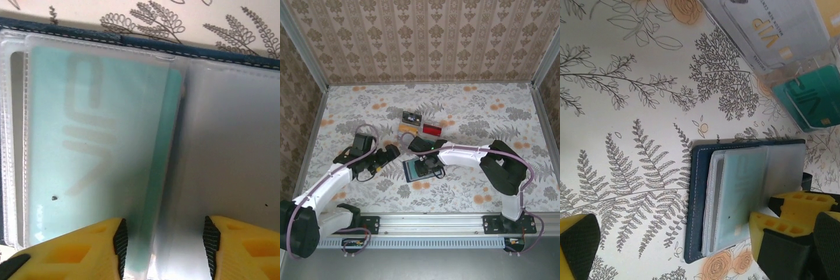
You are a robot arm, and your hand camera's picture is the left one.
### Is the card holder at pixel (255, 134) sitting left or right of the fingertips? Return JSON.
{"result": "right"}

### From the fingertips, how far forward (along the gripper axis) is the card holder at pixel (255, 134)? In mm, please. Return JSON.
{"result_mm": 6}

